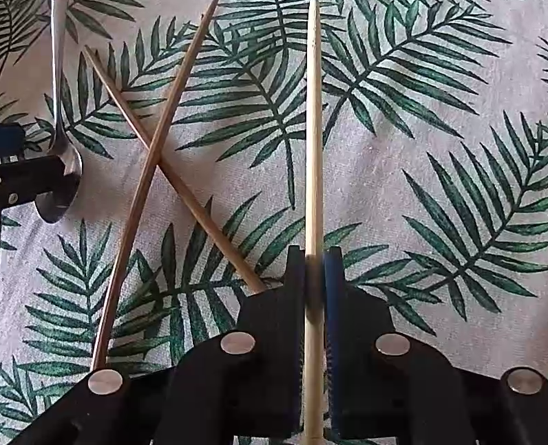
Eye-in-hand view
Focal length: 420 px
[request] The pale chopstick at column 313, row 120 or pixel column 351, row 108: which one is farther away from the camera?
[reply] Pixel column 351, row 108 is further.
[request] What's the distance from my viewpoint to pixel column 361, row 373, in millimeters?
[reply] Its depth is about 71 millimeters.
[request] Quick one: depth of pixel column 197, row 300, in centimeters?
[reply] The camera is 16.8 centimeters from pixel column 197, row 300.
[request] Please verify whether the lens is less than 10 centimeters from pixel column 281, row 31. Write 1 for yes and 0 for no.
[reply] 0
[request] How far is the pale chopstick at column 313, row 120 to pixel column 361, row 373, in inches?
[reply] About 4.0 inches.
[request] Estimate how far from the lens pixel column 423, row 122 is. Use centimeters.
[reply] 19.0 centimeters, roughly.
